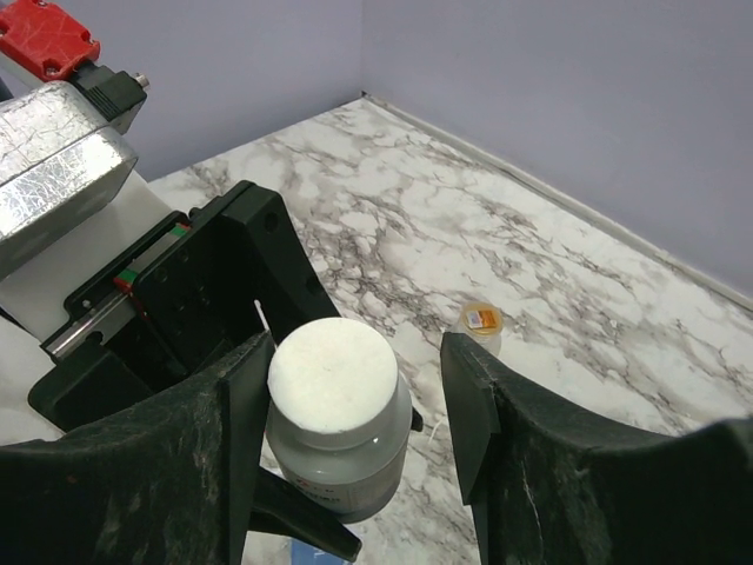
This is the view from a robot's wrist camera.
1. how much left or right till im lined up with the white bottle at (338,426)
(Unit: millimeters)
left 5
